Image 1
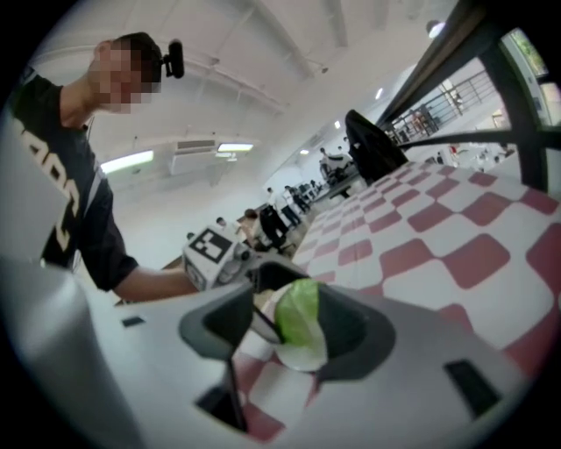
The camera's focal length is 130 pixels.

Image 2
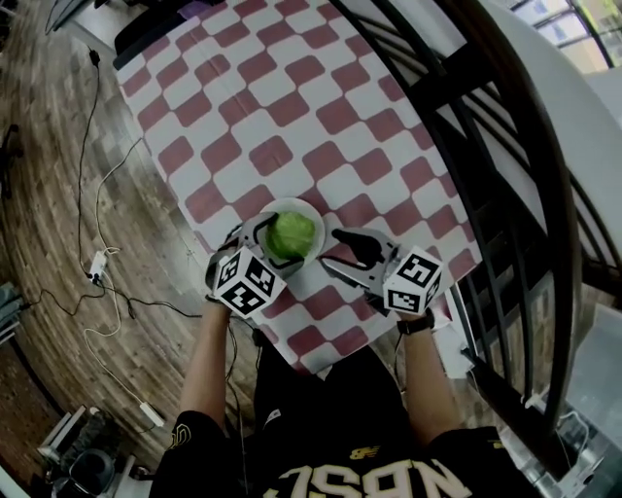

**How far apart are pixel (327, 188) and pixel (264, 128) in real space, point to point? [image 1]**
approx. 4.05 m

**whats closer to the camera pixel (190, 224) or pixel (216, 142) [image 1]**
pixel (216, 142)

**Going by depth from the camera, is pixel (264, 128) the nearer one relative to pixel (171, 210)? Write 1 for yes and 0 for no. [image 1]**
0

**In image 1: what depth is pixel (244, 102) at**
approx. 2.53 m

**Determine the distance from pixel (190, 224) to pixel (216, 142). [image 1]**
approx. 2.16 m

